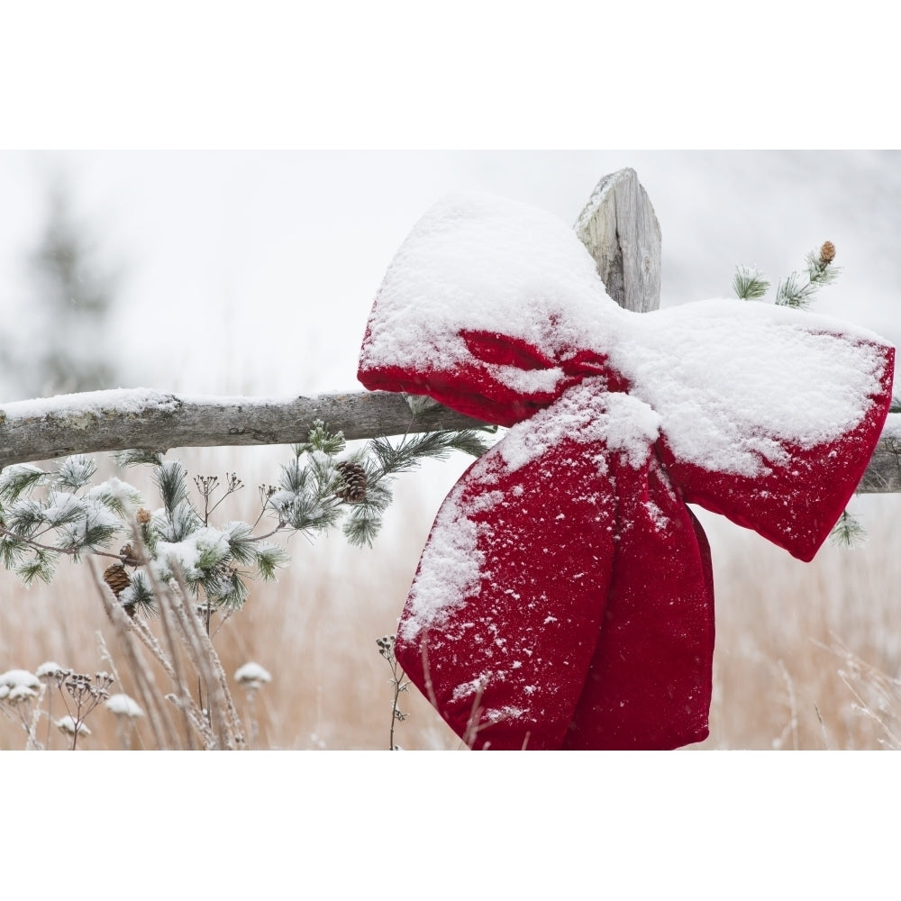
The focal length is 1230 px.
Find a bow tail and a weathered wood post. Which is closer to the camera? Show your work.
Bow tail: at (512, 596), depth ≈ 133.4 cm
Weathered wood post: at (623, 241), depth ≈ 156.2 cm
Compare the depths: 133.4 < 156.2
Closer to the camera: bow tail
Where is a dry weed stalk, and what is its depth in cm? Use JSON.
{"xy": [173, 664], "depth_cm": 132.1}
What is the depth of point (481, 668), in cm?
133.2
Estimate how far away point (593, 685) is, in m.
1.367
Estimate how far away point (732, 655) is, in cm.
199.6
